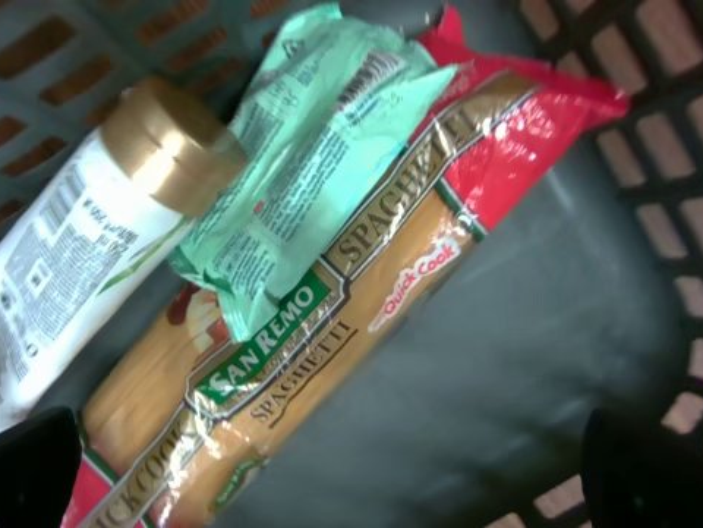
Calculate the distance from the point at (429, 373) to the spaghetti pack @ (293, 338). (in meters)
0.082 m
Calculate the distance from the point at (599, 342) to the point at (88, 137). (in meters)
0.237 m
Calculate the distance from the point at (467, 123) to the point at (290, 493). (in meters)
0.189 m
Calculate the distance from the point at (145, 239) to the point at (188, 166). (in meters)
0.032 m
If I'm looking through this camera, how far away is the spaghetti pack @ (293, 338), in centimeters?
18.2 cm
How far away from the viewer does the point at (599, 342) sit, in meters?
0.233 m
